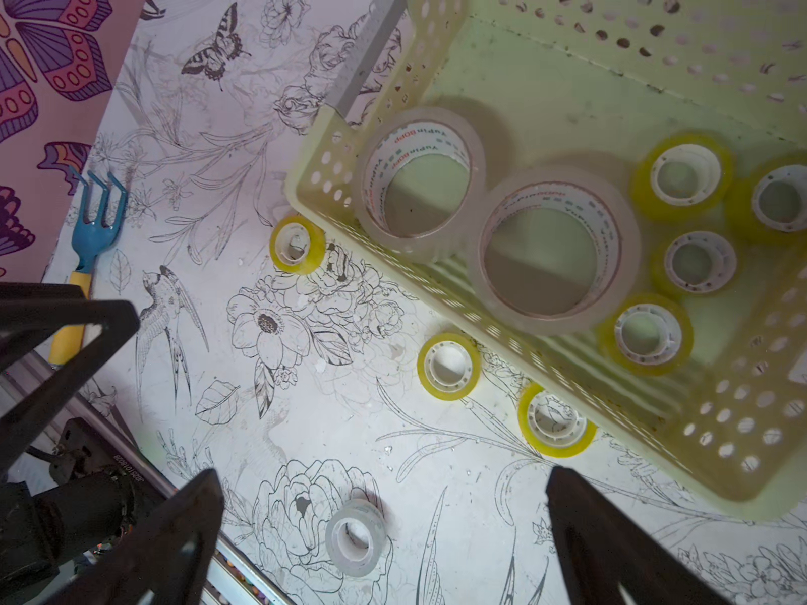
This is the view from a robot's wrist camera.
The off-center distance of the yellow tape roll at (561, 439) from the gripper centerline is 11.9 cm to the right.
The off-center distance of the large tape roll at (426, 131) from the gripper centerline is 2.8 cm to the right.
